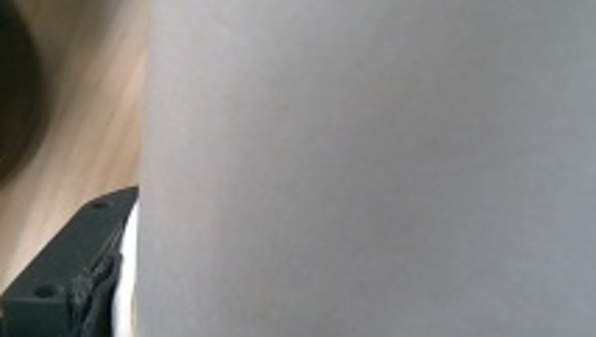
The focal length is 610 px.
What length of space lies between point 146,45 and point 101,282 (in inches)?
6.60

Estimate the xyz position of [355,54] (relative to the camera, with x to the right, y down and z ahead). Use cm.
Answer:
(0.4, -0.8, 4.2)

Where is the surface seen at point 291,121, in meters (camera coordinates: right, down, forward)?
(-0.001, -0.003, 0.045)

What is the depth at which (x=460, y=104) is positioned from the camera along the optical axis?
4.1 cm

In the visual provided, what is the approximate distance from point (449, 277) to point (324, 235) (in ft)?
0.034

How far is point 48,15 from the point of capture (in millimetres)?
226

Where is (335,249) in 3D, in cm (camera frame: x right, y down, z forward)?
(0.3, 0.6, 4.8)

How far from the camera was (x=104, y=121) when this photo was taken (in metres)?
0.212

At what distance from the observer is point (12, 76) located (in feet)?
0.656

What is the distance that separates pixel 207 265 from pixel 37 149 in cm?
16.7

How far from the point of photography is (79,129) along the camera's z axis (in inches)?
8.20

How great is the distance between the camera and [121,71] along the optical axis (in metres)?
0.223

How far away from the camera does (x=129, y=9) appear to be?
0.235 metres

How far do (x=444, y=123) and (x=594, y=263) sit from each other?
16mm

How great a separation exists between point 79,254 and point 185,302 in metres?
0.026

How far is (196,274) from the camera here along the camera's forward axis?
57 mm

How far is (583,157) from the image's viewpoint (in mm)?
41
